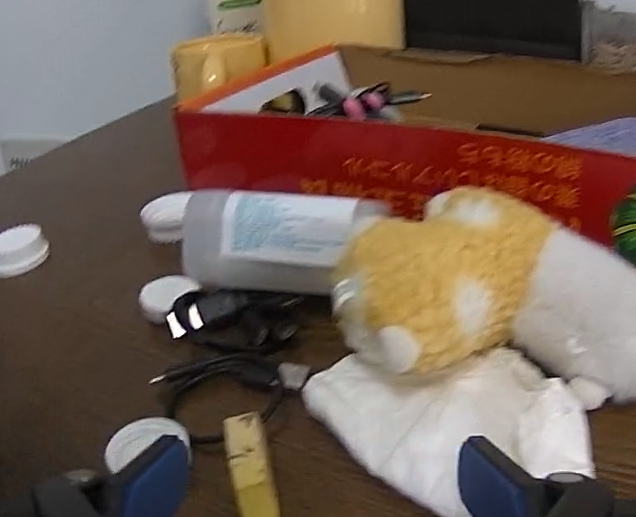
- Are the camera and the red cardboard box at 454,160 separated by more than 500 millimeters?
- No.
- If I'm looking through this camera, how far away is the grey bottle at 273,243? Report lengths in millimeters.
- 253 millimeters.
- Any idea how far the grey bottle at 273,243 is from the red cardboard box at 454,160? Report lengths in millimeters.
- 102 millimeters.
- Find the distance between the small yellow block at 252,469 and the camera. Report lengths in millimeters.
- 173 millimeters.
